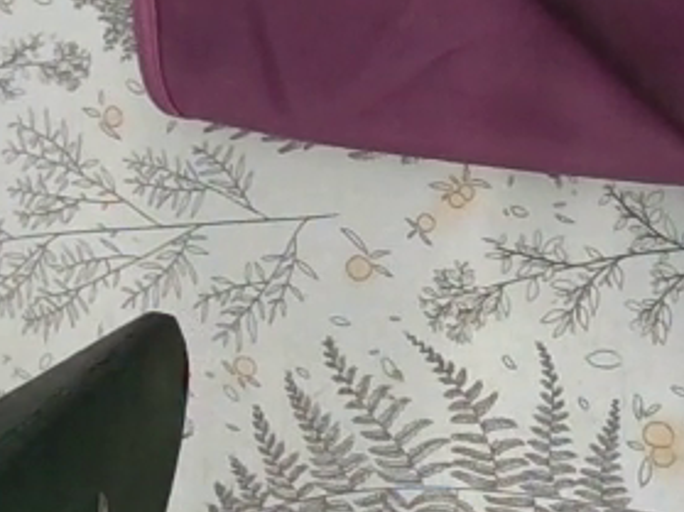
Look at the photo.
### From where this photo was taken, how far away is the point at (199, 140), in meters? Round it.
Approximately 0.37 meters.

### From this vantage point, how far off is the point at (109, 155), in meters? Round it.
Looks like 0.38 meters.

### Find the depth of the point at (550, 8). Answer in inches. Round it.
Looks like 11 inches.

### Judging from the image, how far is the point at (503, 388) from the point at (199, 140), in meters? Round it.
Estimated: 0.13 meters.

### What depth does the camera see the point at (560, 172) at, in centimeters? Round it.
Around 30 centimeters.

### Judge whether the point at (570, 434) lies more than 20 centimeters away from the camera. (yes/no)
Yes.

